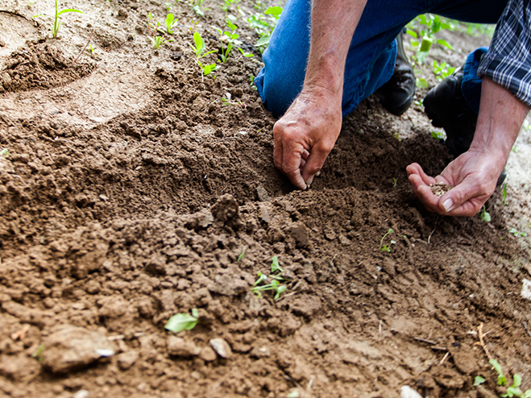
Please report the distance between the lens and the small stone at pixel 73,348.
50.7 cm
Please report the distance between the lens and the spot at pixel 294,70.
89.3 cm
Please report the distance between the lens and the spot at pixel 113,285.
57.7 cm
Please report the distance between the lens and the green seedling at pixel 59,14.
89.1 cm
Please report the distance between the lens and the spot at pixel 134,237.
62.1 cm
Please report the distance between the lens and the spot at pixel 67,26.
91.8 cm
